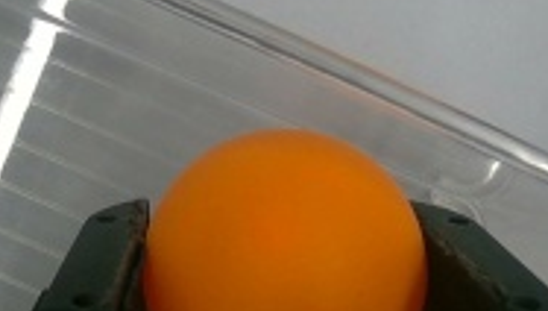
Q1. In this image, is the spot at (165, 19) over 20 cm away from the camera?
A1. No.

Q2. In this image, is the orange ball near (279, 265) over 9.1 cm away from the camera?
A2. No.

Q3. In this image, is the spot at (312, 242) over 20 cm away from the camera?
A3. No.

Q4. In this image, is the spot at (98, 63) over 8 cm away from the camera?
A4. Yes.

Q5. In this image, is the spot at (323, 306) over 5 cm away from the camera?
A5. Yes.

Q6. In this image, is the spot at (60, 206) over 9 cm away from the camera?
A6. Yes.

